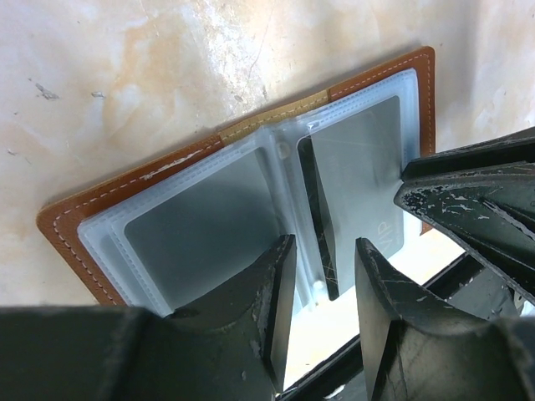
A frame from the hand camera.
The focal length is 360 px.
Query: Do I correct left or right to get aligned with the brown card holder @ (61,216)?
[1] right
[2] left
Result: [2]
